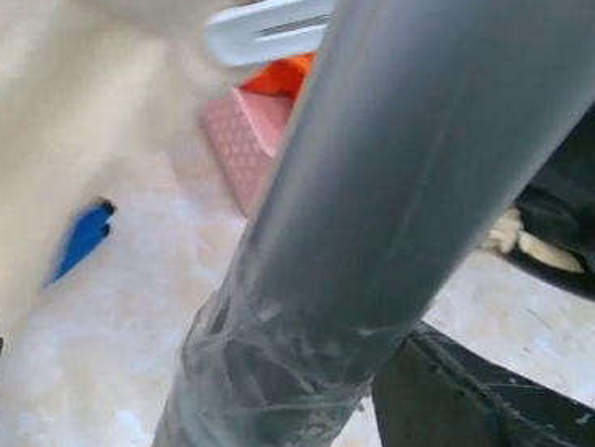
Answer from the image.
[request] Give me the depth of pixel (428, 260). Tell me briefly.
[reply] Estimated at 10.6 cm.
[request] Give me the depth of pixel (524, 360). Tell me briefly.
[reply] Estimated at 59.3 cm.
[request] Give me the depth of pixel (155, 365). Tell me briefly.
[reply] Estimated at 47.9 cm.
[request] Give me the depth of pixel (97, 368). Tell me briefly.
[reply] Estimated at 46.3 cm.
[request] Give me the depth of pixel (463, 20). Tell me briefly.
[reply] Estimated at 8.0 cm.
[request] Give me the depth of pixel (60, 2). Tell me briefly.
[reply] Estimated at 16.4 cm.
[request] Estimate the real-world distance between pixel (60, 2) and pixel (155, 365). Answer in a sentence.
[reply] I get 35.4 cm.
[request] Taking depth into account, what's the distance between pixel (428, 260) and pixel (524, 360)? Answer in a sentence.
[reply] It's about 52.4 cm.
